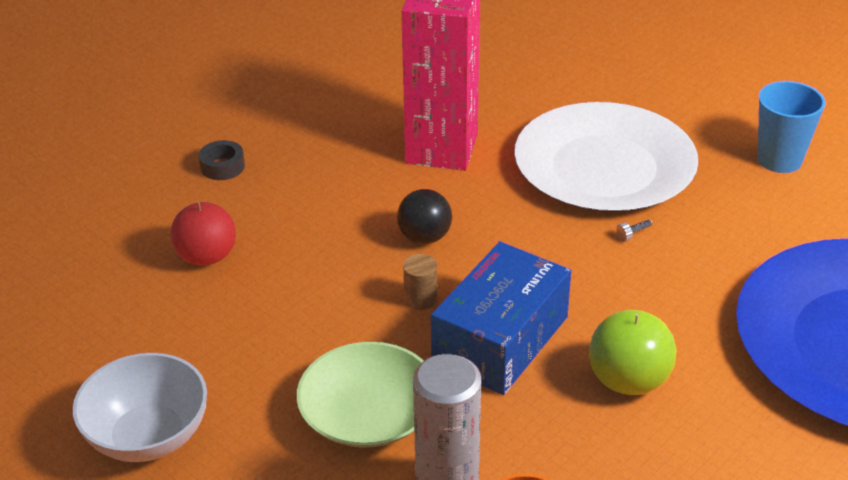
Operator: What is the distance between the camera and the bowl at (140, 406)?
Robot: roughly 3.8 ft
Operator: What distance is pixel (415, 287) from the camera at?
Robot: roughly 4.1 ft
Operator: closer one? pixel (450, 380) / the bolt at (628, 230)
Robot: pixel (450, 380)
